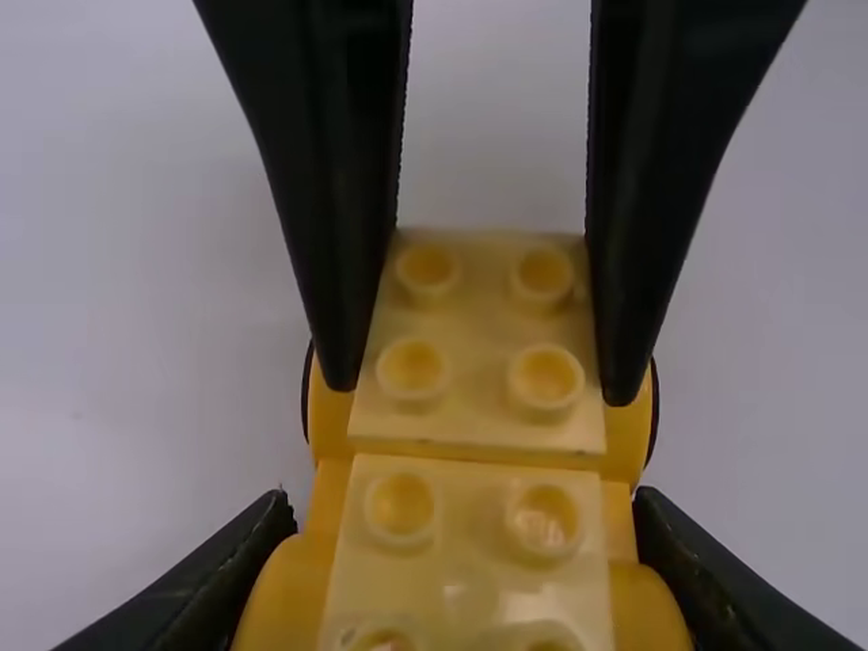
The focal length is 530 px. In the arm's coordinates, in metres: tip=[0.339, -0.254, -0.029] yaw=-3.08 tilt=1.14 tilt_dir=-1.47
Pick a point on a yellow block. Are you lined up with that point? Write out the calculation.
Yellow block: pixel (459, 555)
Going straight down, the gripper lands at: (448, 522)
Error right in the image: about 0.004 m
Error up in the image: about -0.016 m
Image right, in the arm's axes = (cos(yaw), sin(yaw)) = (cos(-3.08), sin(-3.08)) = (-0.998, -0.062)
Image up, in the arm's axes = (-sin(yaw), cos(yaw)) = (0.062, -0.998)
Move = error right * image right + error up * image up = 0.004 * (-0.998, -0.062) + (-0.016) * (0.062, -0.998) = (-0.005, 0.016) m
Goal = tip + move = (0.339, -0.254) + (-0.005, 0.016) = (0.334, -0.238) m
Distance to move = sqrt((-0.005)^2 + 0.016^2) = 0.017 m
Lined up (within 0.02 m)? 0.017 < 0.02, so yes
